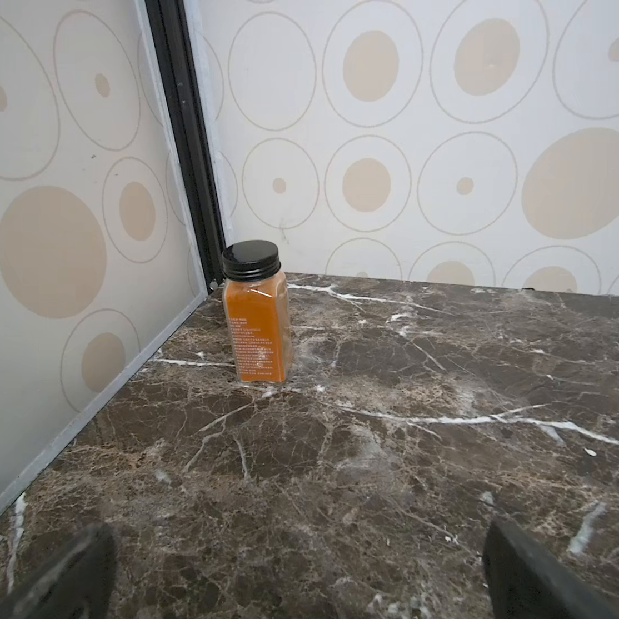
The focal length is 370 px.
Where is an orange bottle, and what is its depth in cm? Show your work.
Position in the image: (256, 285)
Opposite edges: (250, 241), (262, 381)
Size in pixels = √((262 − 250)² + (381 − 241)²) = 141 px
Actual size ≈ 10.6 cm
Distance = focal length × actual size / size in pixels = 370 × 10.6 / 141 = 27.8 cm
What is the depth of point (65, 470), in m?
0.261
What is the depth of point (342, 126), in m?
0.426
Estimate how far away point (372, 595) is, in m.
0.187
